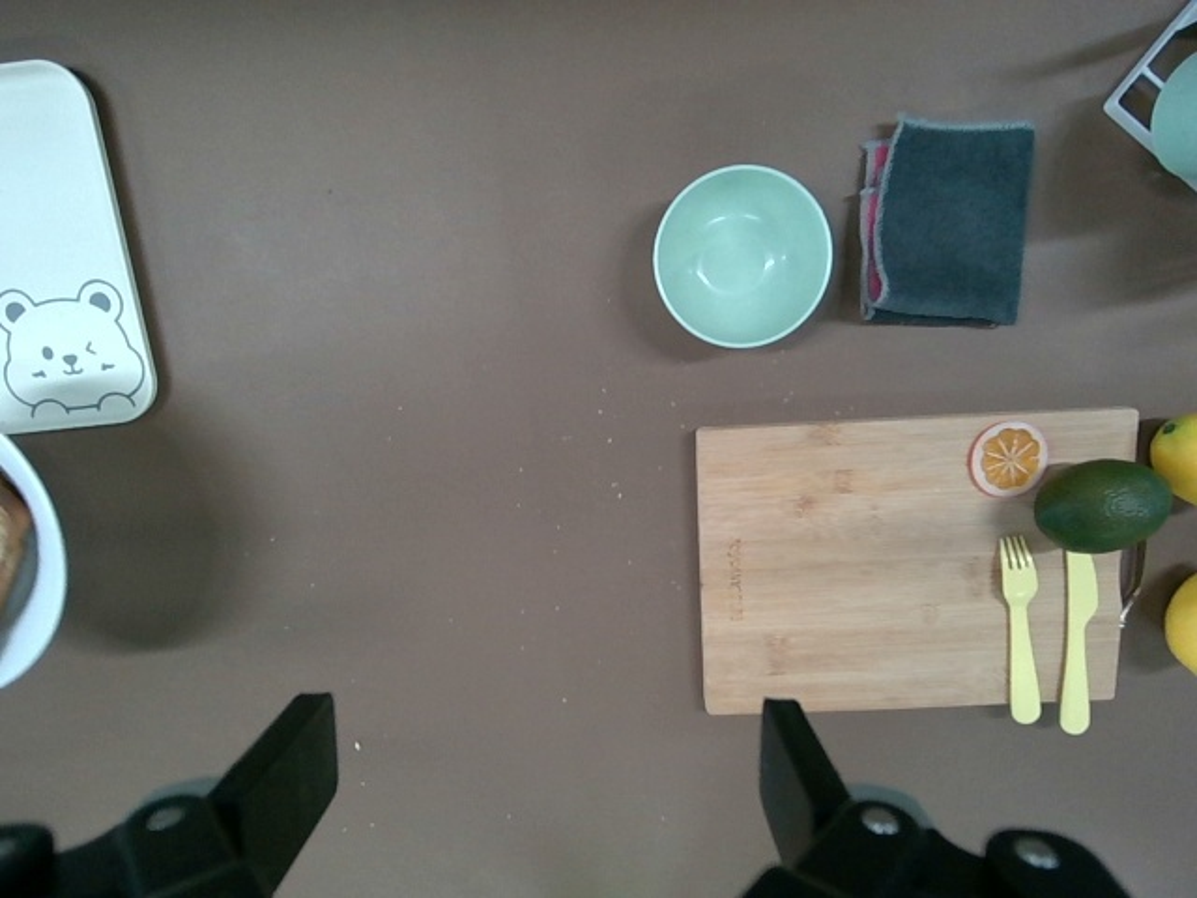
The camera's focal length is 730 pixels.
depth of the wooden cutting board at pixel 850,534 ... 0.561 meters
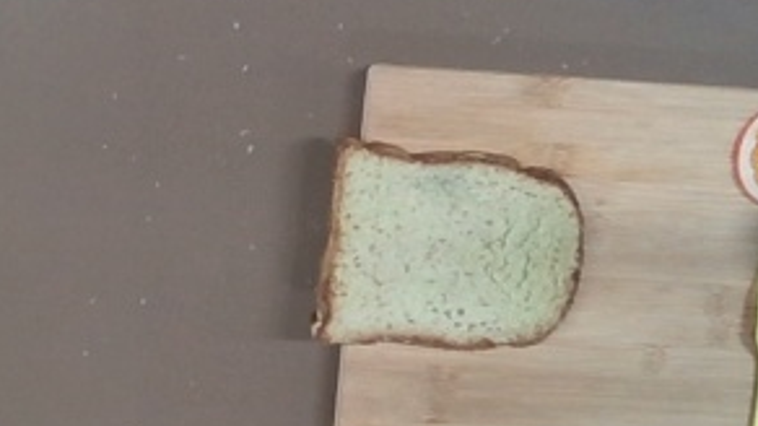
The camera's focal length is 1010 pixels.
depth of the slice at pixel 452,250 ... 0.552 meters
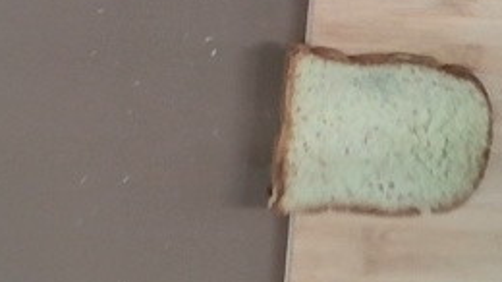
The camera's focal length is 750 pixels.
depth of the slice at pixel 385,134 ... 0.493 meters
